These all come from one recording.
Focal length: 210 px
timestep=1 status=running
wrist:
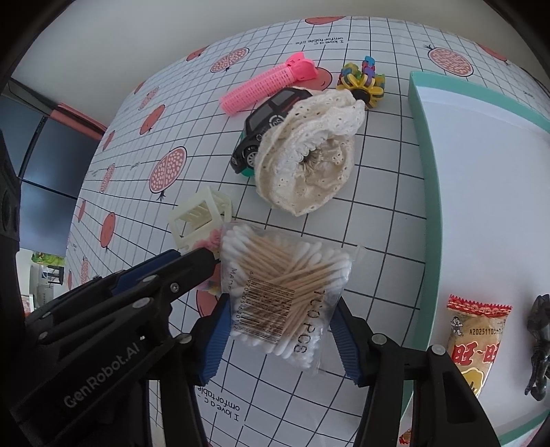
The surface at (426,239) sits 124 millimeters from the camera.
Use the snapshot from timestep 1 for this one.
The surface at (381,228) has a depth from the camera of 139 millimeters.
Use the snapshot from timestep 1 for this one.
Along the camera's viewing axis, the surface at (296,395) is 133 millimeters out.
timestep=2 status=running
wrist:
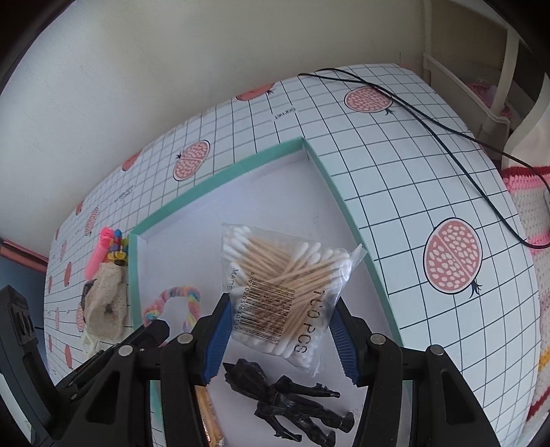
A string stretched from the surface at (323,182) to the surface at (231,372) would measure 194 millimeters.
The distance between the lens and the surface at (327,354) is 141 millimeters.
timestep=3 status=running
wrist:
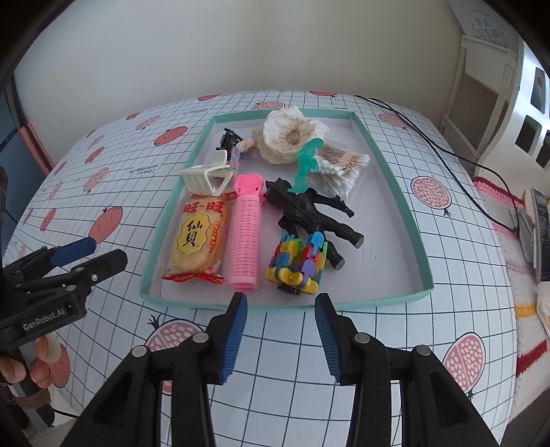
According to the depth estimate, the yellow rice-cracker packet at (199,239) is 163 millimeters from the camera.
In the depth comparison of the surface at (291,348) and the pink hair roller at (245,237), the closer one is the surface at (291,348).
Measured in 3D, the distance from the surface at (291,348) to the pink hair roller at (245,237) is 95 millimeters.
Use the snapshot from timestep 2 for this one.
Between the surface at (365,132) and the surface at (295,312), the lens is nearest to the surface at (295,312).
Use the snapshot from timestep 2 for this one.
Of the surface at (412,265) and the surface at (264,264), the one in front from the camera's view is the surface at (264,264).
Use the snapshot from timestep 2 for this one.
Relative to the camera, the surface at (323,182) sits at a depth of 203 millimeters.
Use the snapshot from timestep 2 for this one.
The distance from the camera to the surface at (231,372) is 140 millimeters.
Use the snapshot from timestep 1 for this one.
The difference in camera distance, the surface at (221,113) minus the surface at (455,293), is 126 millimeters.
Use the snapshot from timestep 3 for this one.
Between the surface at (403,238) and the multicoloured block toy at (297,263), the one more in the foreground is the multicoloured block toy at (297,263).
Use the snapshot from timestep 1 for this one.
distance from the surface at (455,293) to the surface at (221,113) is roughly 304 millimeters
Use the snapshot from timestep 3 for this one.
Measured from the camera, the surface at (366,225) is 195 millimeters away.
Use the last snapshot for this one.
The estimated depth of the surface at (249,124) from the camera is 310 millimeters.
